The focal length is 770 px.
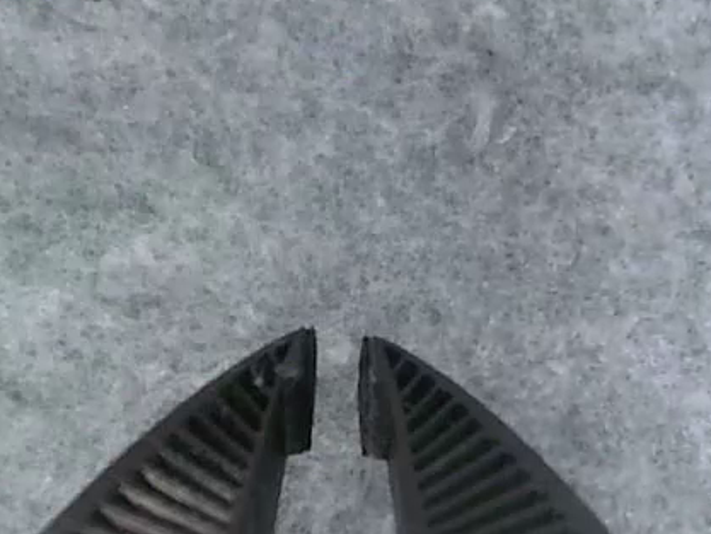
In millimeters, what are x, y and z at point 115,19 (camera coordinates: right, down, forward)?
(-49, -50, 158)

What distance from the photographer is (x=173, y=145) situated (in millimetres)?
158

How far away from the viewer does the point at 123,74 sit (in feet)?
0.518

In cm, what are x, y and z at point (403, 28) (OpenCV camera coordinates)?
(1.0, -5.1, 16.2)

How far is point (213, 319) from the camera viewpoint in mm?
158

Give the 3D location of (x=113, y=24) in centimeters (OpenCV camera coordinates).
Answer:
(-4.9, -4.9, 15.8)

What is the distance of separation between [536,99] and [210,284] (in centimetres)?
7.9

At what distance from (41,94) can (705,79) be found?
5.53 inches

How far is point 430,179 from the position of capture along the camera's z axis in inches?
6.35

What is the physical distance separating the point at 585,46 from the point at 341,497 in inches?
4.29

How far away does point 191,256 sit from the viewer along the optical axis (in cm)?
15.8

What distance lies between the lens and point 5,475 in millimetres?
154

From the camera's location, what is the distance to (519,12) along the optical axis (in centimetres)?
16.3

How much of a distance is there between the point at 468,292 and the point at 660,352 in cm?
4.4

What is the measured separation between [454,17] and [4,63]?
9.2 cm

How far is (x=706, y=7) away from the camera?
166mm

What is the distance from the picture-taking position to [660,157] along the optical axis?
164 millimetres
